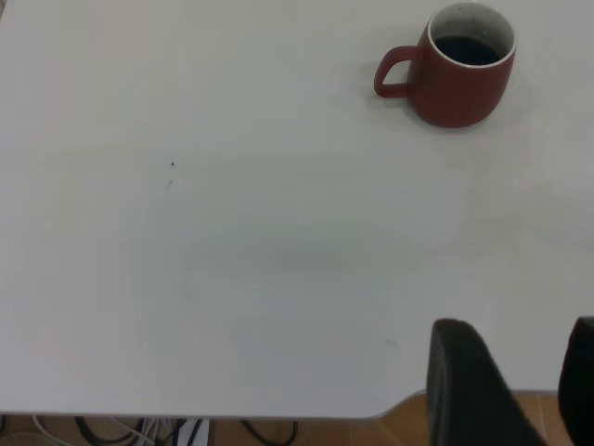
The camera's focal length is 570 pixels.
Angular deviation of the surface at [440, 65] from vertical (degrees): 6°
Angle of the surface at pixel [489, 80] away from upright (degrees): 5°
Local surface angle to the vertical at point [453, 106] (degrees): 2°
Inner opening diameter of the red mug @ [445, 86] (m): 0.075 metres
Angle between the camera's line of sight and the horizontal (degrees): 63°
